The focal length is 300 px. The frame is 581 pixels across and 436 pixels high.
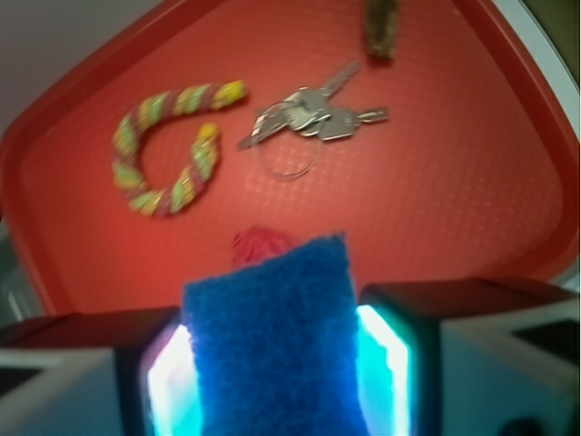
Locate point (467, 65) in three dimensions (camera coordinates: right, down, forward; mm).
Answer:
(131, -107, 193)

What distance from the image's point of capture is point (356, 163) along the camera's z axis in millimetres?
206

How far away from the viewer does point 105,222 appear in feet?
0.776

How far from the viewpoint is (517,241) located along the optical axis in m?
0.192

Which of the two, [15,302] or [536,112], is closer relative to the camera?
[536,112]

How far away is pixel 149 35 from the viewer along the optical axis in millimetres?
220

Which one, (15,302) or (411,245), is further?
(15,302)

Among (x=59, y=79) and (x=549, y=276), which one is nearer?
(x=549, y=276)

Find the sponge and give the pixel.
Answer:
(273, 345)

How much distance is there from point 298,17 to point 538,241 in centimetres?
22.9

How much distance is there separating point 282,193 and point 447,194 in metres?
0.112

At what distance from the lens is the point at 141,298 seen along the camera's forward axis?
0.234 m

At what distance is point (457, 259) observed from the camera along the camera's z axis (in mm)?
198

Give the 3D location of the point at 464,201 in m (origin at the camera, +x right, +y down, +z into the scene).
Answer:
(0.127, -0.014, 0.196)

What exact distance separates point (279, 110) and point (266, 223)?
0.079m

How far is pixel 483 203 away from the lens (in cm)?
19.4

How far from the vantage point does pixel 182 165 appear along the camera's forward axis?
0.224 metres

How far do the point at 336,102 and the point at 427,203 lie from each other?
93 millimetres
